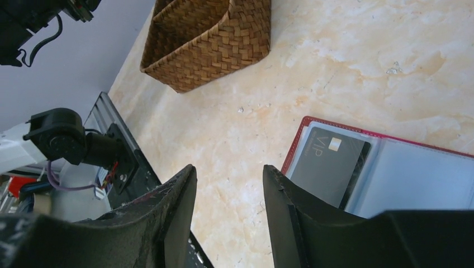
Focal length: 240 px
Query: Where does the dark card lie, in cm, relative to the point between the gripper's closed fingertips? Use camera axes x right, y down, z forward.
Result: [8.5, 0.5, 6.1]
